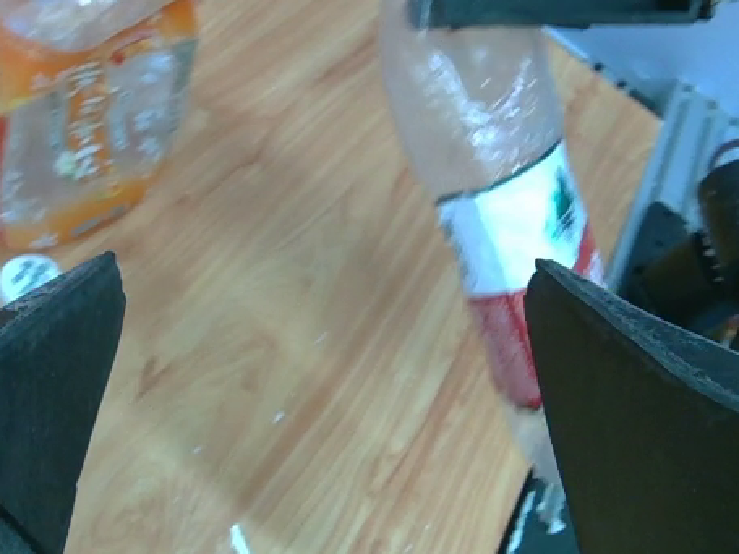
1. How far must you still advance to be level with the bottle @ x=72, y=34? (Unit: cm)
I'd say 14.0 cm.
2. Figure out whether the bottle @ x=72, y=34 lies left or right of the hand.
For the bottle @ x=72, y=34, it's left.
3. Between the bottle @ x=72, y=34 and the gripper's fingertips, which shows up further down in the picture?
The gripper's fingertips are further down in the picture.
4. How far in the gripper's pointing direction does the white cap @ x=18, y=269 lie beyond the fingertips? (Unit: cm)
Still 10.9 cm.
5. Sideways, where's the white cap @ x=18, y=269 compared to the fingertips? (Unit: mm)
Around 156 mm to the left.
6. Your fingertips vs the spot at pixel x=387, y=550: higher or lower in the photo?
The fingertips are higher in the photo.
